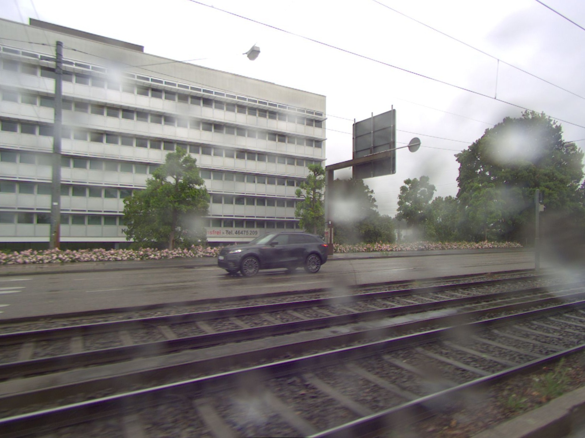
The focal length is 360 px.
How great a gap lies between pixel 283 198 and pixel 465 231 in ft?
94.5

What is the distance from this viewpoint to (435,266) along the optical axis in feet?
53.3

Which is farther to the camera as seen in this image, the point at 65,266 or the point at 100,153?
the point at 100,153

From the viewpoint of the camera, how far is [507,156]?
48.6m

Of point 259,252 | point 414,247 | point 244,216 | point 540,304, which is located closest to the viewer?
point 540,304

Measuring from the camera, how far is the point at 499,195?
44.5m

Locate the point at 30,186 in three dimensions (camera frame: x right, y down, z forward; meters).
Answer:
(-31.02, -3.73, 41.59)

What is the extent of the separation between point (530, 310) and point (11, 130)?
169 ft

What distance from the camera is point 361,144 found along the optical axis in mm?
22503

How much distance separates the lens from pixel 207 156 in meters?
52.8

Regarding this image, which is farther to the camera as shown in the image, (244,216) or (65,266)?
(244,216)

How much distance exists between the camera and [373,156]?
68.2 feet

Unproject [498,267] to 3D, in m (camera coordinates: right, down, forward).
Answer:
(8.27, 1.88, 14.70)

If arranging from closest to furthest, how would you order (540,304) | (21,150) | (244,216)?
(540,304) < (21,150) < (244,216)

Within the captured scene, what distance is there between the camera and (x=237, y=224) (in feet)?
181

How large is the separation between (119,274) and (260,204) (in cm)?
4438

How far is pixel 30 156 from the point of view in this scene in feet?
137

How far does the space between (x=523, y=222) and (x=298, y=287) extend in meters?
42.8

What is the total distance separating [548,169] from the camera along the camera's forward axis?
42247 millimetres

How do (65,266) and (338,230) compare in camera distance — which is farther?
(338,230)

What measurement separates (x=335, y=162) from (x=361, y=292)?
15.3 meters

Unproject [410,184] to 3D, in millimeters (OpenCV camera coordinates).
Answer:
(11278, -3151, 34837)

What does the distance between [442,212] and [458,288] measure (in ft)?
196
